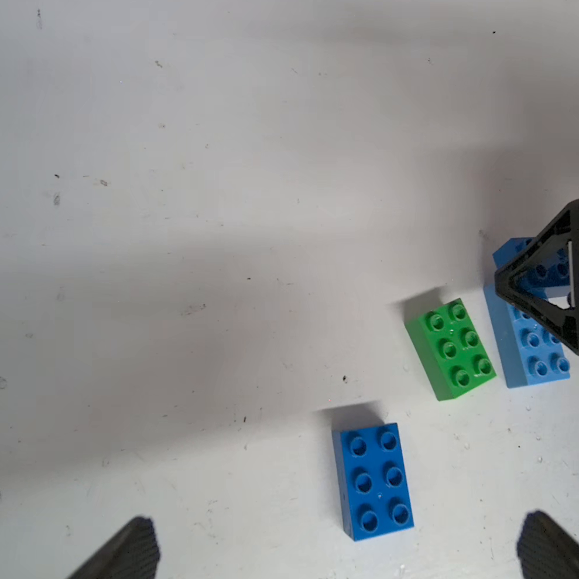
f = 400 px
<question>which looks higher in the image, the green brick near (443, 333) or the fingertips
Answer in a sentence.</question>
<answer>In the image, the green brick near (443, 333) appears higher than the fingertips.</answer>
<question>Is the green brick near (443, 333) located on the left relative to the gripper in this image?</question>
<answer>no</answer>
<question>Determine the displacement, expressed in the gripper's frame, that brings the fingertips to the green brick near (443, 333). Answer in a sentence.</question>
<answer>In gripper coordinates, the offset from the fingertips to the green brick near (443, 333) is 0.064 m right, 0.028 m down and 0.135 m forward.</answer>
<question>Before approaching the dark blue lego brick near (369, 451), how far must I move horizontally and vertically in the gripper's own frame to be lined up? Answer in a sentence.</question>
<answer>The in-plane displacement from the gripper axis to the dark blue lego brick near (369, 451) amounts to 0.018 m right and 0.063 m down.</answer>
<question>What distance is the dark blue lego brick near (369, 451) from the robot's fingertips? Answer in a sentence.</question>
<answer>Right now, the dark blue lego brick near (369, 451) is 0.108 m from the gripper tips.</answer>
